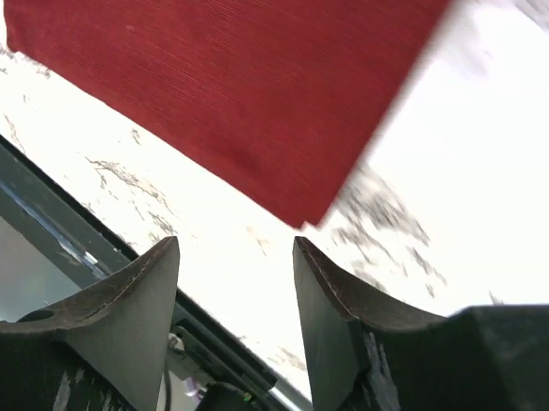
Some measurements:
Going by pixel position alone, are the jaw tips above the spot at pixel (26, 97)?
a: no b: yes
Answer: a
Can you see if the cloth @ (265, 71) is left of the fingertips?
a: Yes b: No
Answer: b
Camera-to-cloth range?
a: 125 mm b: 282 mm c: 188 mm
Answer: c
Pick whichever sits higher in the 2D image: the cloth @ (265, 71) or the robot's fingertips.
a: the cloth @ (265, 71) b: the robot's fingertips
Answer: a
